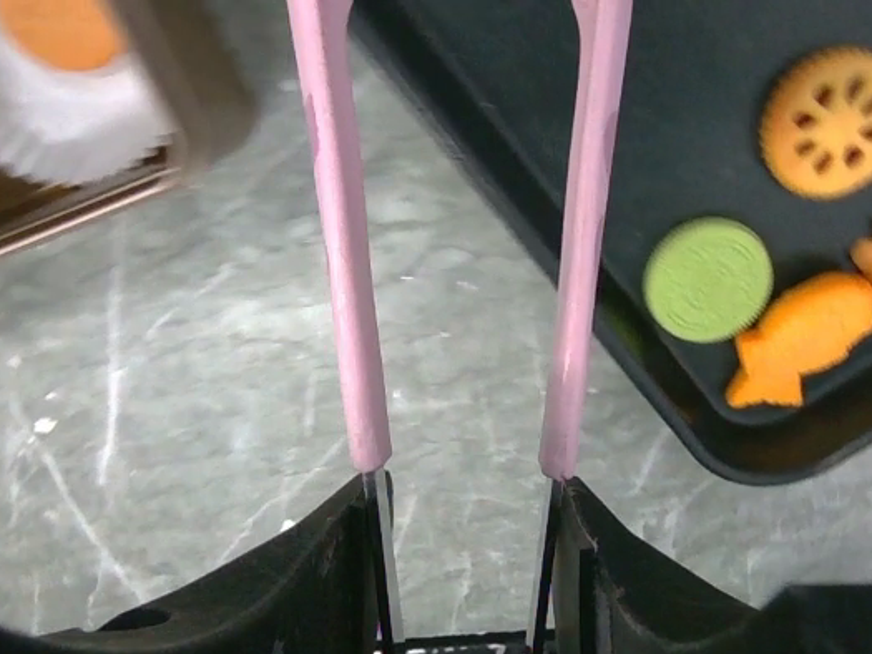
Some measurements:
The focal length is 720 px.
If the goal is to move the gripper toward the scalloped orange cookie seen at <836, 108>, is the correct sideways direction left or right?
Answer: right
On the screen, which way vertically is the orange fish seen at <821, 316> from the scalloped orange cookie seen at <836, 108>? Up or down?
Answer: down
Does the gripper move toward the orange fish seen at <821, 316> when it travels right? Answer yes or no.
Answer: yes
